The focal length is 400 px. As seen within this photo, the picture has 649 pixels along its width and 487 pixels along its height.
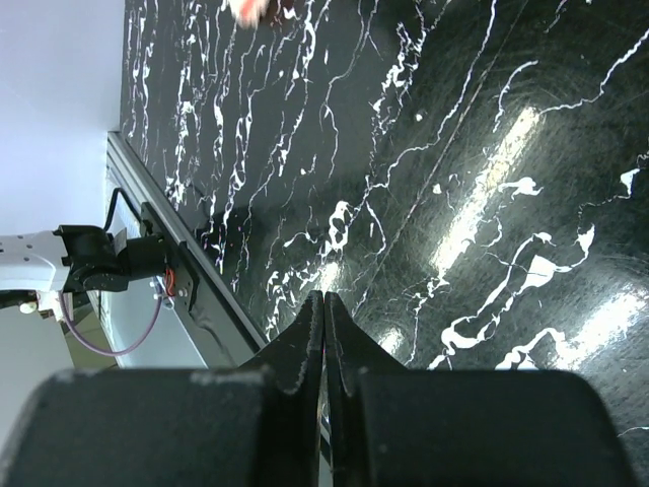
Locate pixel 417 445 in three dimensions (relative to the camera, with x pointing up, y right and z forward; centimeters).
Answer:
(-1.5, 0.7, 3.0)

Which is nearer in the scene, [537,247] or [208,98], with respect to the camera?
[537,247]

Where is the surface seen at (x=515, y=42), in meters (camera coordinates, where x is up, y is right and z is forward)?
(0.110, 0.100, 0.210)

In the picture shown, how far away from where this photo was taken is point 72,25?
2.003 ft

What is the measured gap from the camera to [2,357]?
7.493 ft

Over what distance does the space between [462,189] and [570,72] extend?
8.1 cm

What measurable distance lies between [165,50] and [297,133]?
11.55 inches

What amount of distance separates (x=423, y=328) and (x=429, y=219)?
7.9 cm

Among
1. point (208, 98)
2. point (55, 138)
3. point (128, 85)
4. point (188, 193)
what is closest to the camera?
point (208, 98)

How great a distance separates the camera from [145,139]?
618 mm

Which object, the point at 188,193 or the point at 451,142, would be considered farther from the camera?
the point at 188,193

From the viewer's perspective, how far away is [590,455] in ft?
0.10

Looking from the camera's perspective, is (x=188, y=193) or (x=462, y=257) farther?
(x=188, y=193)

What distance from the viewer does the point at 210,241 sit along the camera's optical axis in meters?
0.51

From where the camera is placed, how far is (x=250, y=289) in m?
0.46

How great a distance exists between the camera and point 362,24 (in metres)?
0.28

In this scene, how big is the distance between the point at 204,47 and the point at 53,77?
0.37 meters

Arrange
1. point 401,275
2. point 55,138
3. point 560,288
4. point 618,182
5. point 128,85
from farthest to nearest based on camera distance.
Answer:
point 55,138
point 128,85
point 401,275
point 560,288
point 618,182

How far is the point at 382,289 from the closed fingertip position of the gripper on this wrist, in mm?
165

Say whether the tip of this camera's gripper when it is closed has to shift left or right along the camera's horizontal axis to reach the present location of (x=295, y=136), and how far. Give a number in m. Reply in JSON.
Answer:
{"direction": "left", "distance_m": 0.028}

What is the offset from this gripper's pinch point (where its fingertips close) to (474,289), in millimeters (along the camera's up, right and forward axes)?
(-7, 94, 103)

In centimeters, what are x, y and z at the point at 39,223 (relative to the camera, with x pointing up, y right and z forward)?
(4.8, -57.9, 78.6)

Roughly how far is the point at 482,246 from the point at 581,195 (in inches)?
2.40

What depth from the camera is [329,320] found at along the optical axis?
112 mm

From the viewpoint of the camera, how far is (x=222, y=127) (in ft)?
1.45

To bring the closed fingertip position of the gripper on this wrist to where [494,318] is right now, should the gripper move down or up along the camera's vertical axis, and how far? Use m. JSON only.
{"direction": "down", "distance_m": 0.024}

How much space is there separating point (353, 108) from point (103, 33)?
0.57 m
